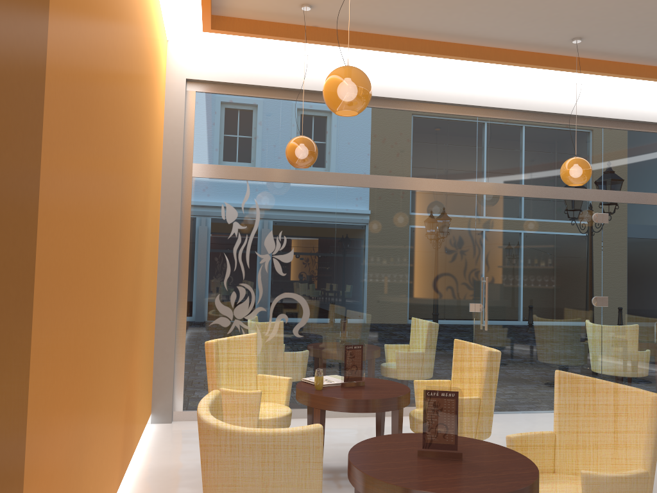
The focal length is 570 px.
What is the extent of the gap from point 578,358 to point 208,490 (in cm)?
572

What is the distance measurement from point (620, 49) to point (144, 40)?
16.0 ft

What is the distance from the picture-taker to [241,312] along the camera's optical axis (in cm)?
595

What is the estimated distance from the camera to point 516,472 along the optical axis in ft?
8.26

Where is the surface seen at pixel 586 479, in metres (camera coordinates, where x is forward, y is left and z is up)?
(2.55, -1.15, -1.04)

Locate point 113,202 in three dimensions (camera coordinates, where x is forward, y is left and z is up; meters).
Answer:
(3.10, 1.17, 0.24)

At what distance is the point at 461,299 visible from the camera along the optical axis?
21.1 ft

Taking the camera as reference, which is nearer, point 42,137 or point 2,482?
point 2,482

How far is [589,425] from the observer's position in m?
3.15

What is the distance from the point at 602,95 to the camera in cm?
682

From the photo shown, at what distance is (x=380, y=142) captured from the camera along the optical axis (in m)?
6.33

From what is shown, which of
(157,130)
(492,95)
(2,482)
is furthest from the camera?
(492,95)

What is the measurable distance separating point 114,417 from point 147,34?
273 centimetres

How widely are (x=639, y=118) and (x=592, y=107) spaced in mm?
656

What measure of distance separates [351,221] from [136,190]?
273 cm

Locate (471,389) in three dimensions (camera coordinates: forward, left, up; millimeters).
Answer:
(4635, -1163, -1163)

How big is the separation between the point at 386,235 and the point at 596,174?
2748 millimetres

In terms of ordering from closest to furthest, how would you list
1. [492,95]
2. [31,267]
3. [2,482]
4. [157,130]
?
[2,482] → [31,267] → [157,130] → [492,95]

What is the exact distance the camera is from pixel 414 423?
433 centimetres

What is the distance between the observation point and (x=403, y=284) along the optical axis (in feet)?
20.7

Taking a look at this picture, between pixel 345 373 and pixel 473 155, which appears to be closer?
pixel 345 373

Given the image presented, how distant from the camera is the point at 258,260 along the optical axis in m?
6.01

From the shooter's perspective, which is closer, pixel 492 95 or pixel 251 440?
pixel 251 440
